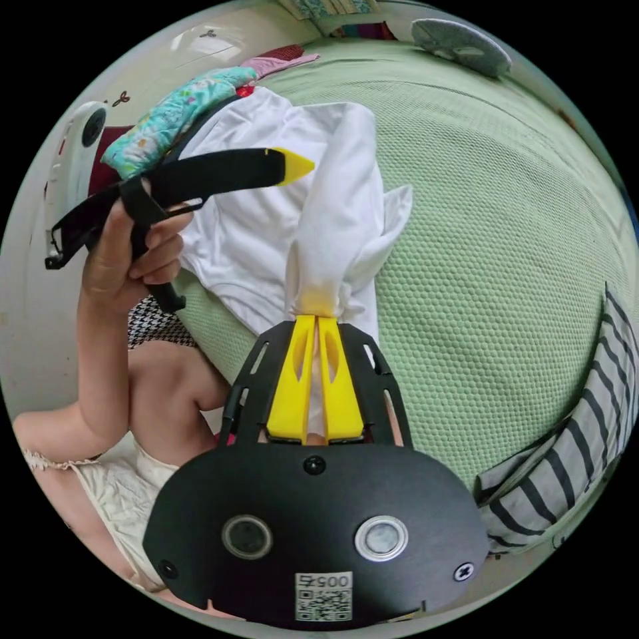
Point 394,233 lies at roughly 16 cm from the camera.
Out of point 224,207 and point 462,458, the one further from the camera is point 224,207.
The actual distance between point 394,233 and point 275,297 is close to 14 cm.
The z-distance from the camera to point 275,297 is 21 cm.
